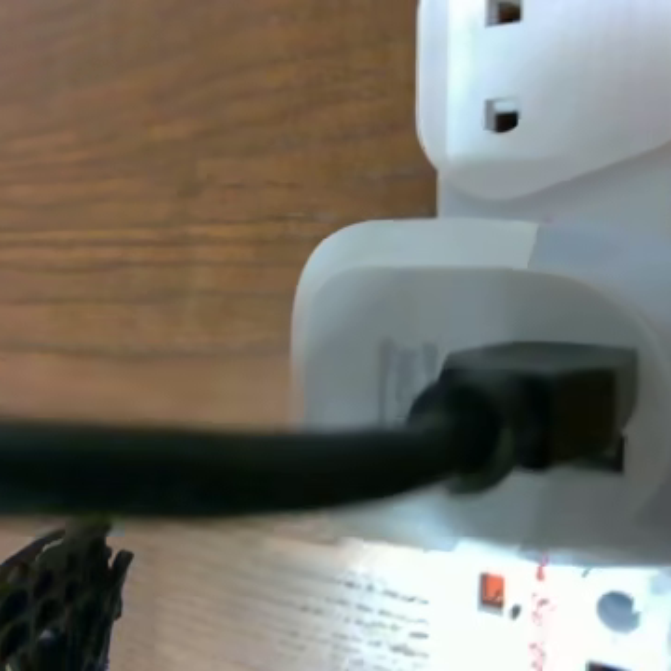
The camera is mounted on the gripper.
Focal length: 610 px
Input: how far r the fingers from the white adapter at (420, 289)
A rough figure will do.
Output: 4 centimetres
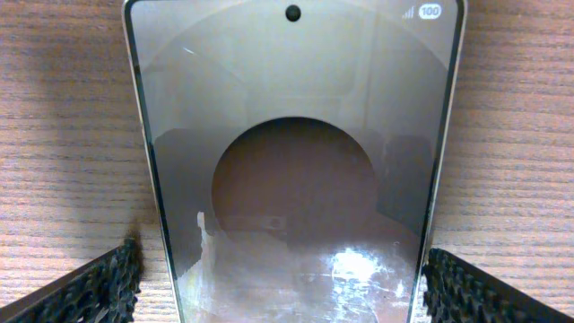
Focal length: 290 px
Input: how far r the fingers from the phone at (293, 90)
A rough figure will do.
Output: 6 centimetres
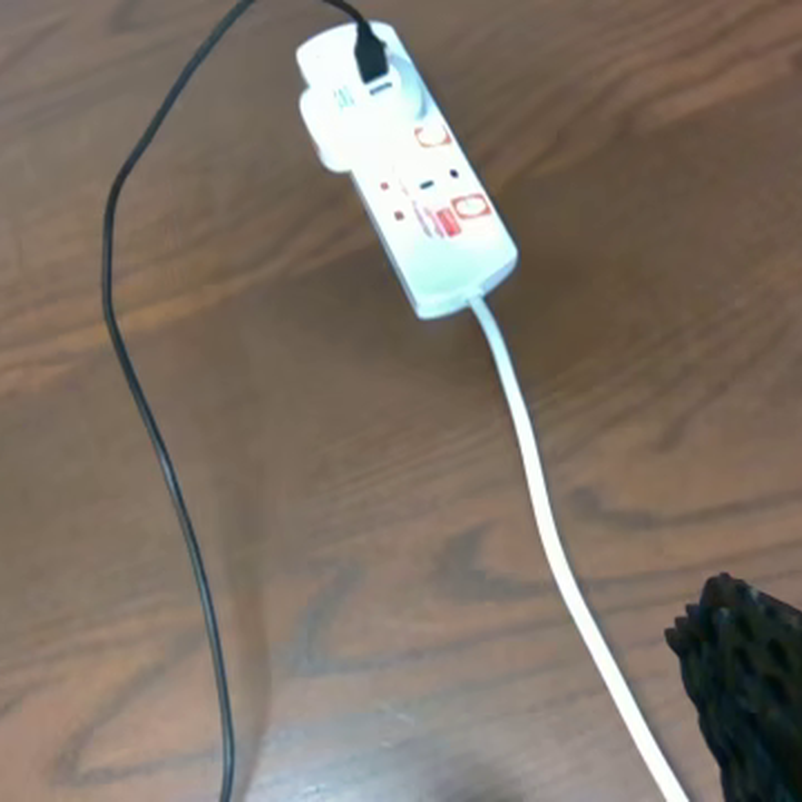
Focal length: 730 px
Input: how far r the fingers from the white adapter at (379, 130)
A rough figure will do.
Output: 37 centimetres
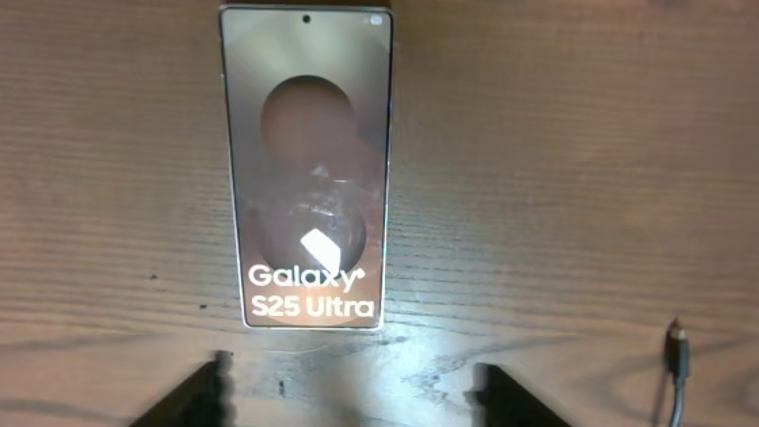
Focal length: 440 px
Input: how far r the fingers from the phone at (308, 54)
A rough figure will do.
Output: 15 centimetres
